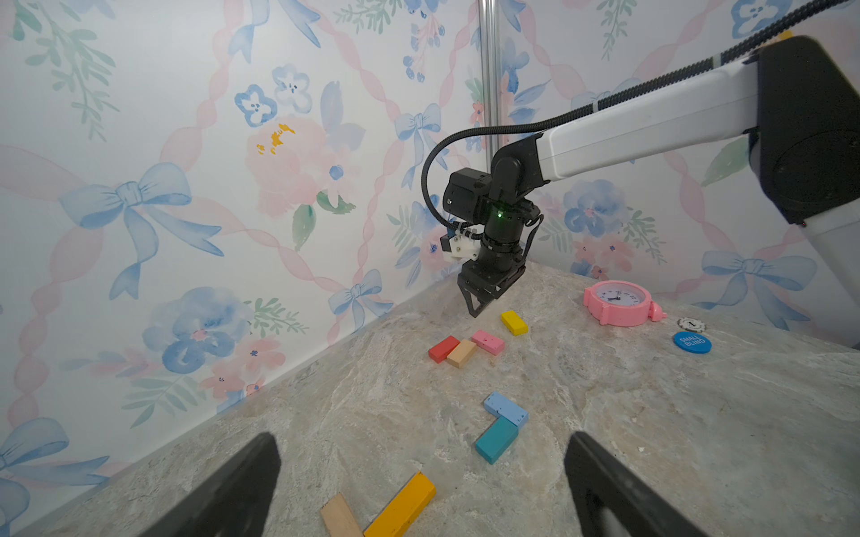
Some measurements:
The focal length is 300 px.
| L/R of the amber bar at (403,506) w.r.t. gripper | Left |
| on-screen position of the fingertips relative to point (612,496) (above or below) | Above |
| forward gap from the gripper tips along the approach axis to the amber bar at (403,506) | 14.0 cm |
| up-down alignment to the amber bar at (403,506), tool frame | Down: 30.6 cm |
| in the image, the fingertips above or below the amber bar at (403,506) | Above |
